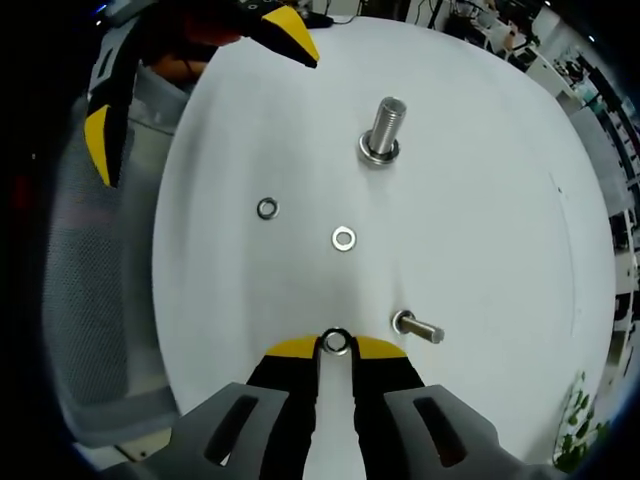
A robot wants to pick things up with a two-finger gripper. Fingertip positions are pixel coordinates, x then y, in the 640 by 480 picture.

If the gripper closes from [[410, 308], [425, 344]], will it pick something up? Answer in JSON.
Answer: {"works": true}

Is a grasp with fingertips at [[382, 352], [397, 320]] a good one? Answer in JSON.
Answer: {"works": false, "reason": "slips"}

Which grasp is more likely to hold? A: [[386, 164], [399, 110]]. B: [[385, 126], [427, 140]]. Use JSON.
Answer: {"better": "A", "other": "finger_hits_object"}

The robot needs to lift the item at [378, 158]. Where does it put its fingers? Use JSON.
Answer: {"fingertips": [[358, 124], [408, 142]]}

